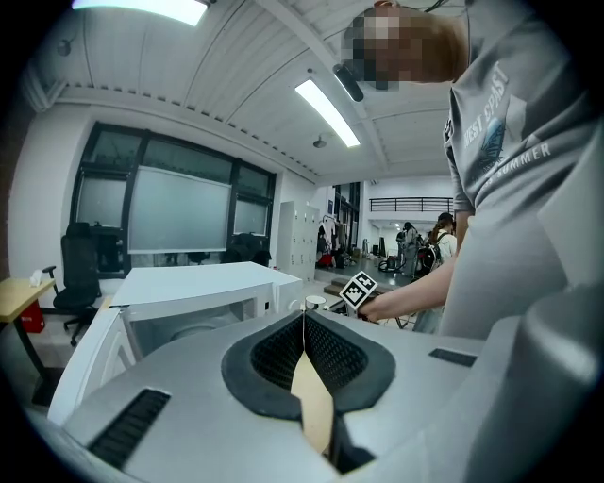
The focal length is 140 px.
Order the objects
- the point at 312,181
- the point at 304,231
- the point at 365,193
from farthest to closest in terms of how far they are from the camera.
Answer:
the point at 365,193 → the point at 312,181 → the point at 304,231

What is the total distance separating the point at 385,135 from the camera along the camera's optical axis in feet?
5.825

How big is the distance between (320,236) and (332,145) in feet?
7.317

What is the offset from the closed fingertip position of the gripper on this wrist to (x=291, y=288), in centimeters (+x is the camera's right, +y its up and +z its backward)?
(-3.9, -7.7, -28.4)

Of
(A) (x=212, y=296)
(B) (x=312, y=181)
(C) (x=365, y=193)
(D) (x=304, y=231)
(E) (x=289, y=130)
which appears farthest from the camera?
(C) (x=365, y=193)

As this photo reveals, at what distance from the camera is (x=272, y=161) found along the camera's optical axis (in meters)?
2.641

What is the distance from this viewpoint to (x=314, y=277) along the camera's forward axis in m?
3.628

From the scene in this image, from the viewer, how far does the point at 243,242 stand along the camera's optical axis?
120.8 cm

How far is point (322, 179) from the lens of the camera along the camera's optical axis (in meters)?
3.643

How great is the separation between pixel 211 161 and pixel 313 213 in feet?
7.464

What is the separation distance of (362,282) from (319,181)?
3772mm

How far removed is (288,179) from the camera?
3024mm

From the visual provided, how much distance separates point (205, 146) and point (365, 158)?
3.075 metres

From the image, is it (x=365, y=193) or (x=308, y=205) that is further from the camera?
(x=365, y=193)

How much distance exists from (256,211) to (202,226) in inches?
43.47

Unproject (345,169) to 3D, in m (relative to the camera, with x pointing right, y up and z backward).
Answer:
(1.068, 1.780, -3.167)

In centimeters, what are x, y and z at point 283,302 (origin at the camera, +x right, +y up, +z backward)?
(-5.1, -16.9, -38.2)

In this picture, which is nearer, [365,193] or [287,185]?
[287,185]

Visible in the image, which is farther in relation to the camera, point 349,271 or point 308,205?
point 349,271

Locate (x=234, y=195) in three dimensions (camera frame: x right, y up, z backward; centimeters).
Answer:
(-126.2, 87.6, -246.2)

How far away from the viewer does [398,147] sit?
199.5cm

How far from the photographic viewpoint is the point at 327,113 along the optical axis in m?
1.212

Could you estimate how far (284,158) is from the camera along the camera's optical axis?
2.777 meters

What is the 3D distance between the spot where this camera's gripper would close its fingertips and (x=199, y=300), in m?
0.250

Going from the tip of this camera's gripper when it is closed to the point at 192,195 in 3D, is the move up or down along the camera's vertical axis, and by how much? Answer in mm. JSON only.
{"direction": "up", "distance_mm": 822}

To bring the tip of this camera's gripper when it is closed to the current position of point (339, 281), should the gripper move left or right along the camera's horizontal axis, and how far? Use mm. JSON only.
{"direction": "right", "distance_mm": 821}

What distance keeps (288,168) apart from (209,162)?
1.606 meters
